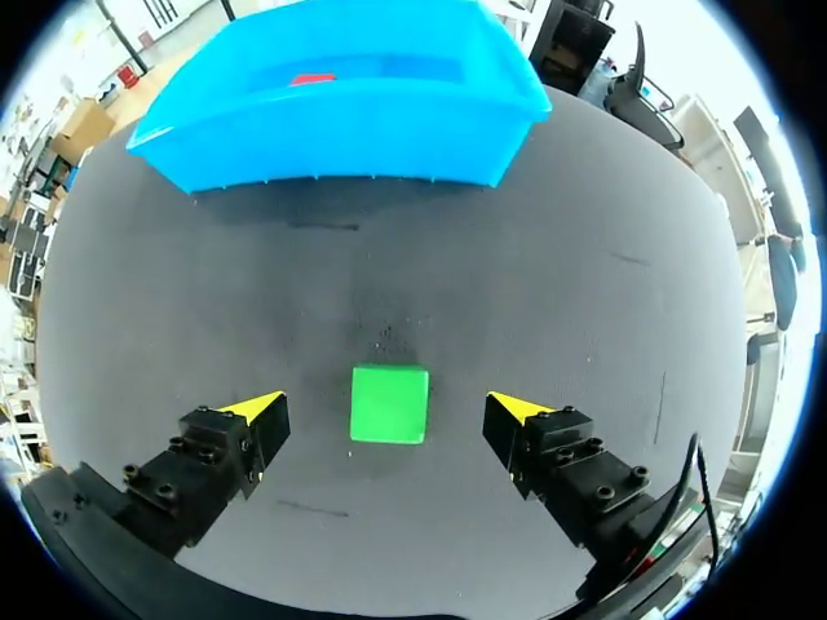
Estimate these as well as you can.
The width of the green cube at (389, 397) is 2.8 cm.
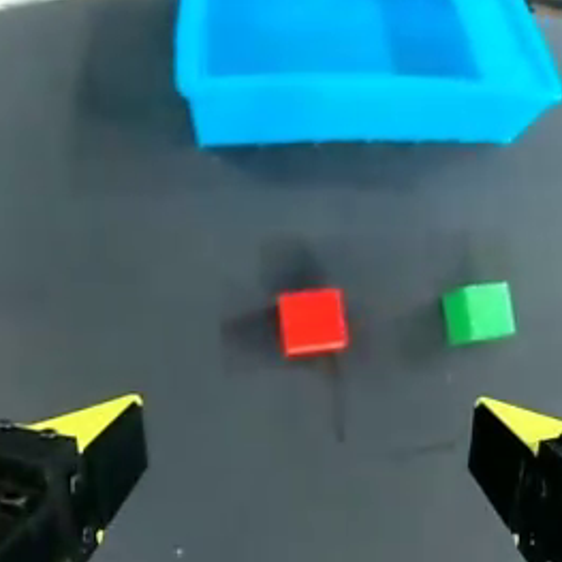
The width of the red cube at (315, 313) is 3.2 cm.
